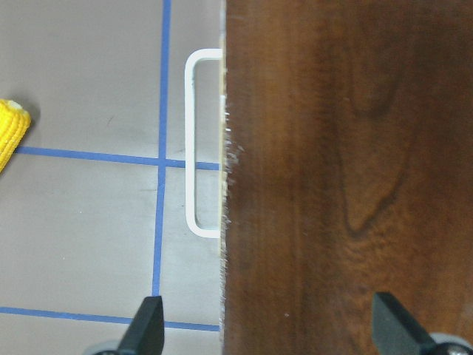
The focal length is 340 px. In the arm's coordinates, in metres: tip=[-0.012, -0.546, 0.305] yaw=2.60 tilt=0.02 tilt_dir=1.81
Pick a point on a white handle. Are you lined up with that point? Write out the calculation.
White handle: pixel (190, 140)
Going straight down, the gripper lands at: (254, 238)
Offset right in the image ≈ -0.074 m
Offset up in the image ≈ 0.073 m
Image right, in the arm's axes = (cos(yaw), sin(yaw)) = (cos(2.60), sin(2.60)) = (-0.857, 0.516)
Image up, in the arm's axes = (-sin(yaw), cos(yaw)) = (-0.516, -0.857)
Move = offset right × image right + offset up × image up = -0.074 × (-0.857, 0.516) + 0.073 × (-0.516, -0.857) = (0.026, -0.101) m
New position = tip + move = (-0.012, -0.546) + (0.026, -0.101) = (0.014, -0.647) m
Distance to move = √(0.026² + (-0.101)²) = 0.104 m
Lined up (within 0.02 m)? 0.104 ≥ 0.02, so no
